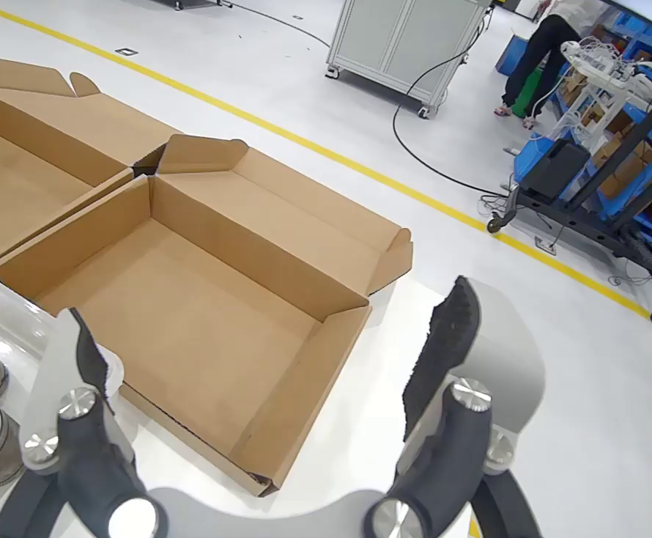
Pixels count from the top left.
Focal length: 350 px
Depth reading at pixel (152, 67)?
Around 2.13 metres.
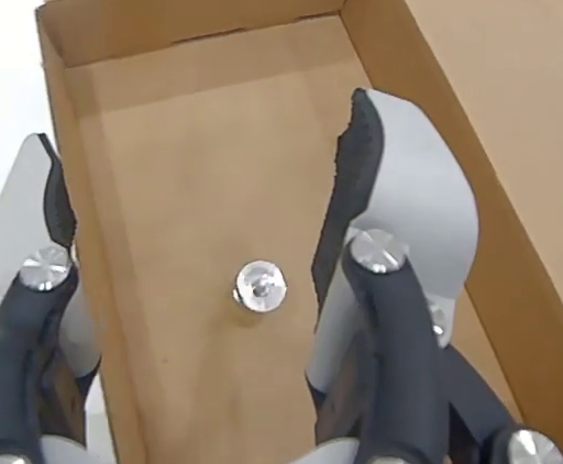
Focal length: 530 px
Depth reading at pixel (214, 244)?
Around 0.32 metres.
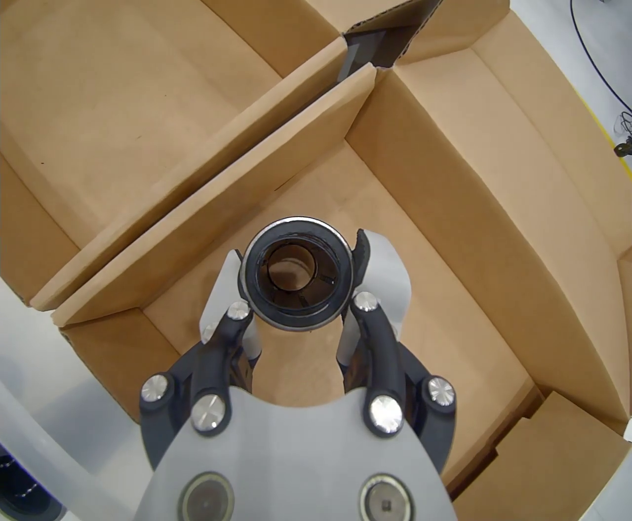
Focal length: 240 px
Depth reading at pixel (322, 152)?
Around 0.19 metres.
